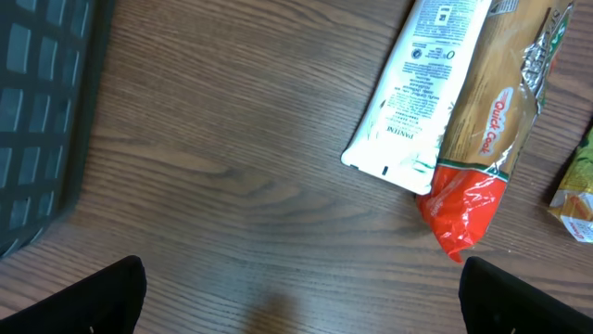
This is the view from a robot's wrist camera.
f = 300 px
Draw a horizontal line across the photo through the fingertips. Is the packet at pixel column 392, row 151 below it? no
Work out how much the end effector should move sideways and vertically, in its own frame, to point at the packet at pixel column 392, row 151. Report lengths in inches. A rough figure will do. right 3 inches; down 1 inch
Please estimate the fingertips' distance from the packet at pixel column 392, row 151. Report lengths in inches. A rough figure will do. ~7 inches
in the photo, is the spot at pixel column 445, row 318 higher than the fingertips no
